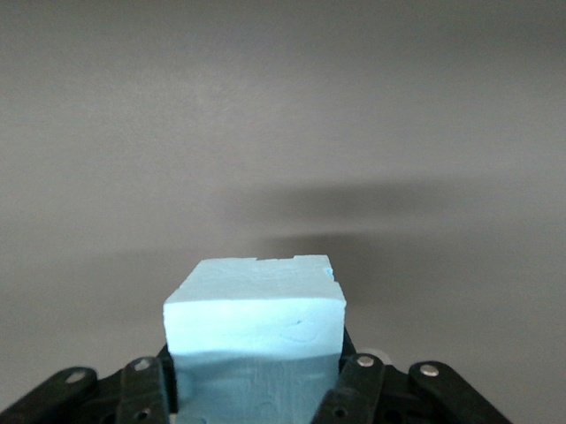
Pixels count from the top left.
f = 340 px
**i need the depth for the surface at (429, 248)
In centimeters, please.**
30.6 centimeters.

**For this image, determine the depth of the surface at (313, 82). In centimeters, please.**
27.8 centimeters.

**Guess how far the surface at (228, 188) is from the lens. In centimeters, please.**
29.4 centimeters.

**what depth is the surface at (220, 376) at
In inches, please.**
4.5 inches.

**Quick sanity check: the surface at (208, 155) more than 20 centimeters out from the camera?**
Yep.

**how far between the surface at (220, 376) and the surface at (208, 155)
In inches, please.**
8.2 inches.

